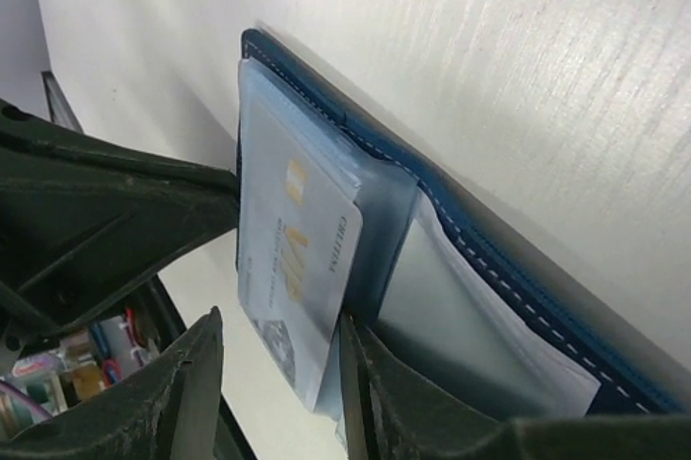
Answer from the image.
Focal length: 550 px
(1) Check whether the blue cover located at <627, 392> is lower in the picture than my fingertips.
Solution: yes
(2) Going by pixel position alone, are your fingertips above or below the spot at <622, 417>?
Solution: above
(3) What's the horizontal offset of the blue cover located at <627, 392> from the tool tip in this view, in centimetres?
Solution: right 5.5 centimetres
